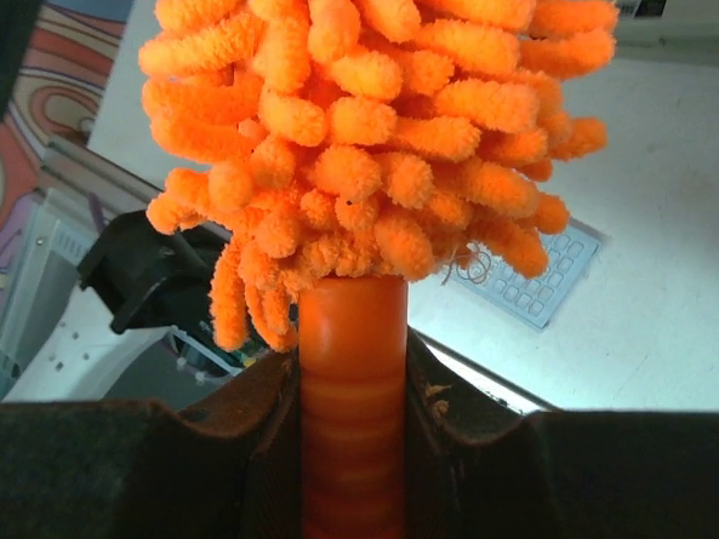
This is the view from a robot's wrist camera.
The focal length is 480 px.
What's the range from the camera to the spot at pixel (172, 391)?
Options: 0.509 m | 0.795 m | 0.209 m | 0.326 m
0.509 m

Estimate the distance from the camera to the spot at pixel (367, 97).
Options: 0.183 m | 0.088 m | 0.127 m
0.088 m

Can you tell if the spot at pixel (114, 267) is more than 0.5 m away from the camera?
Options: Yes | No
No

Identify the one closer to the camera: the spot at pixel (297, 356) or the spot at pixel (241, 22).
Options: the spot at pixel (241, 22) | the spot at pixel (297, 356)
the spot at pixel (241, 22)

